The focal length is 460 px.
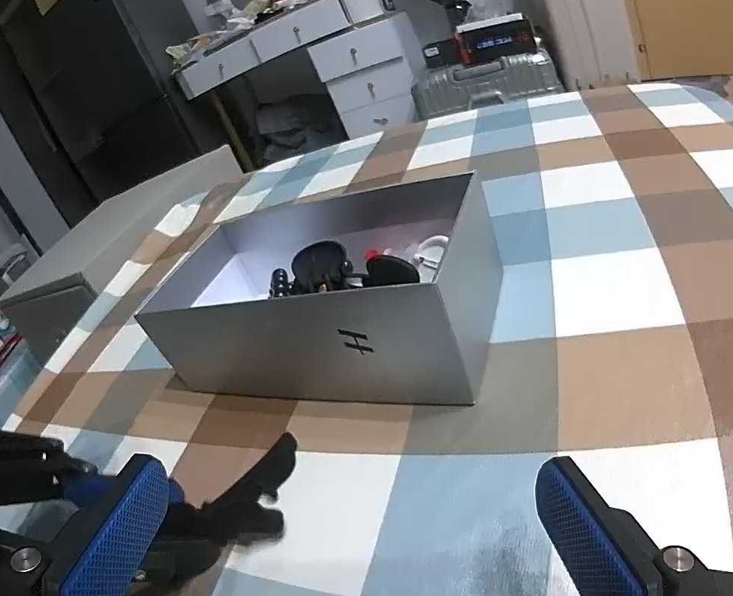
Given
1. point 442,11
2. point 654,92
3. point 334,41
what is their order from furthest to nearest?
point 442,11
point 334,41
point 654,92

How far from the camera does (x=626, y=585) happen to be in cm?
6.0

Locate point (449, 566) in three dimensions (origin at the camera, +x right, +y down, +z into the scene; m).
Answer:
(0.029, 0.090, 0.137)

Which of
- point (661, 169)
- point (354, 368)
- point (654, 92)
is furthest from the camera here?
point (654, 92)

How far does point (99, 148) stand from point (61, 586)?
2.582 metres

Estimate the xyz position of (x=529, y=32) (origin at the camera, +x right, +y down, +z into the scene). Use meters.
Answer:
(0.493, -0.806, 1.179)

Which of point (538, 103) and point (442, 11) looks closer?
point (538, 103)

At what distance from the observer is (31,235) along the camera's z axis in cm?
266.9

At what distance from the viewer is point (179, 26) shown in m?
1.890

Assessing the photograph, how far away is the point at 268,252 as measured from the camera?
0.308 m

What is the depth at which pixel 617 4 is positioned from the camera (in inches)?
45.64

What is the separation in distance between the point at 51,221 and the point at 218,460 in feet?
10.341

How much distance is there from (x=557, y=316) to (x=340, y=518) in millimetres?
137

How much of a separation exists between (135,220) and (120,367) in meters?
0.292

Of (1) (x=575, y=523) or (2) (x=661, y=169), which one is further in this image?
(2) (x=661, y=169)

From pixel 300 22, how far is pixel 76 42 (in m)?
1.171

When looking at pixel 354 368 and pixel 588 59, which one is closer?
pixel 354 368

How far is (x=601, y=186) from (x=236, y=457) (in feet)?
0.958

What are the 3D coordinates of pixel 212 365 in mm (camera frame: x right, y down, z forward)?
(-84, 36, 243)

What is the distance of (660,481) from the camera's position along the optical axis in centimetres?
12.9

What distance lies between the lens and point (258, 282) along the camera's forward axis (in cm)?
33.1

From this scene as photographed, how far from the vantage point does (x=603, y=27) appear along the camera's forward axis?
48.30 inches

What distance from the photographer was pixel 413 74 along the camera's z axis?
160.2 centimetres
